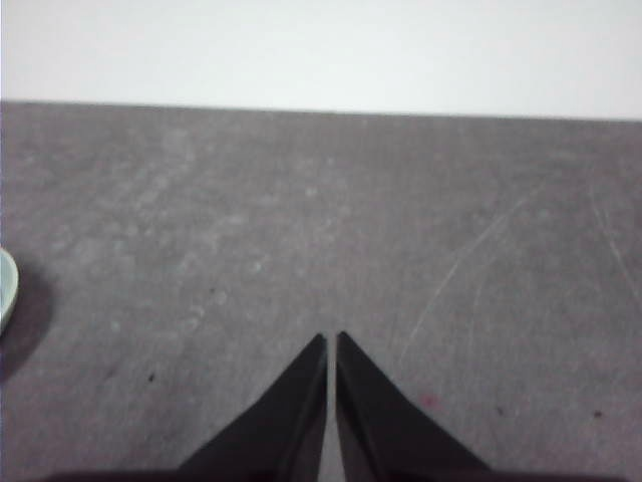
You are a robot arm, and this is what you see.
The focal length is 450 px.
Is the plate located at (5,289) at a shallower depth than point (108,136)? yes
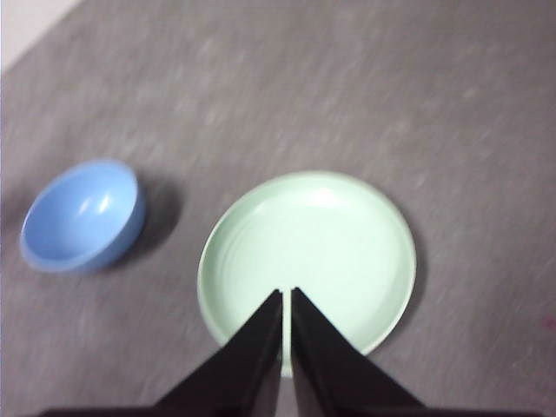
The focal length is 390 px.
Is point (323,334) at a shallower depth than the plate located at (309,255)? yes
